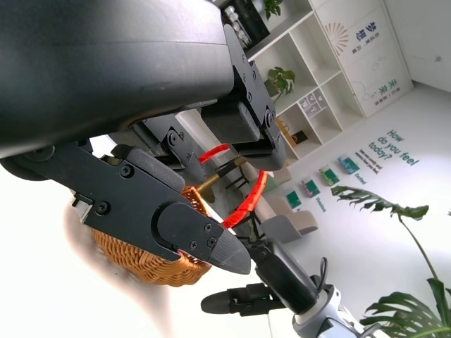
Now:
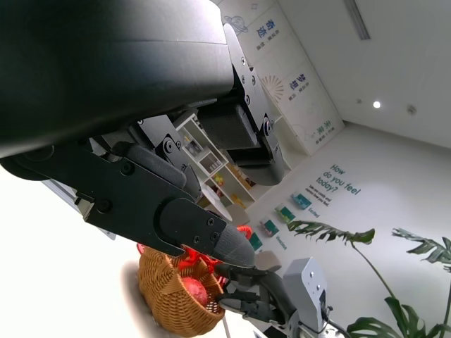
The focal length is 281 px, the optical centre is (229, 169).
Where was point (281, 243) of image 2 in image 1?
[321, 205]
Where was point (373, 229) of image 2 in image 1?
[426, 206]
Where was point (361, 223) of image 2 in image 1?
[412, 196]
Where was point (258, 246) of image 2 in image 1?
[296, 204]
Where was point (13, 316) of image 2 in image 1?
[70, 260]
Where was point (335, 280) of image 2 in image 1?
[372, 249]
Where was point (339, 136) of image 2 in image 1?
[403, 99]
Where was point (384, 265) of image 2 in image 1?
[430, 243]
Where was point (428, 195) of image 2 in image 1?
out of view
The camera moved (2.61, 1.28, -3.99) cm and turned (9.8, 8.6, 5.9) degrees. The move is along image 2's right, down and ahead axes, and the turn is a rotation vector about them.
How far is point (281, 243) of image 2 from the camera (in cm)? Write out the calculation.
Match in image 1: (321, 205)
Lens distortion: small
Corrected for the turn = (321, 205) rotated by (-9.8, -8.6, -5.9) degrees = (284, 245)
Parallax in x = 284 - 281 = 3 px, too small to triangulate
Depth by eye ≈ 330.0 cm
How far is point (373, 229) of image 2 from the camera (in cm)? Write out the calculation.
Match in image 1: (426, 206)
Lens distortion: small
Corrected for the turn = (426, 206) rotated by (-9.8, -8.6, -5.9) degrees = (378, 233)
Parallax in x = 378 - 373 = 5 px, too small to triangulate
Depth by eye ≈ 190.0 cm
